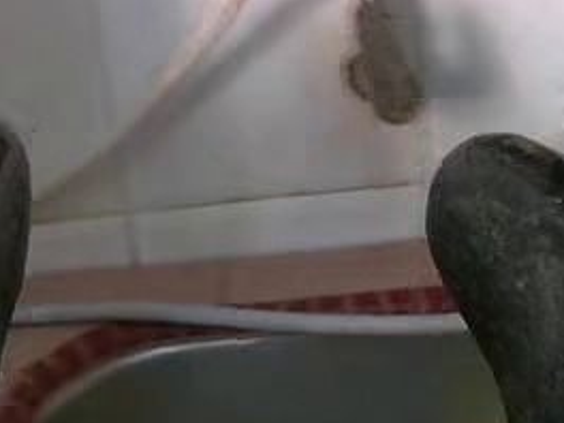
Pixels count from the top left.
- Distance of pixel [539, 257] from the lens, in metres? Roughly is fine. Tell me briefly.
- From the lens, pixel [539, 257] is about 0.08 metres away.
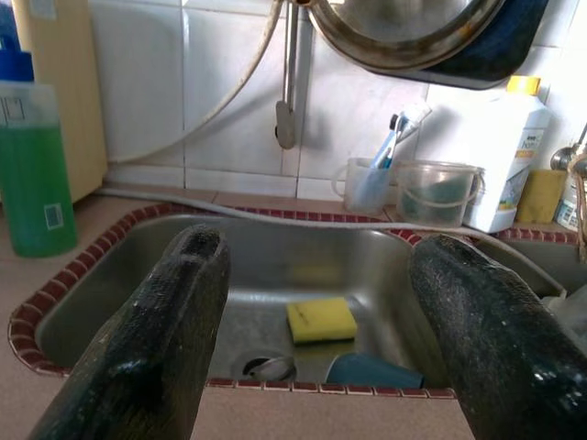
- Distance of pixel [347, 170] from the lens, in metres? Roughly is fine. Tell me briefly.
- From the lens, pixel [347, 170] is about 0.59 metres away.
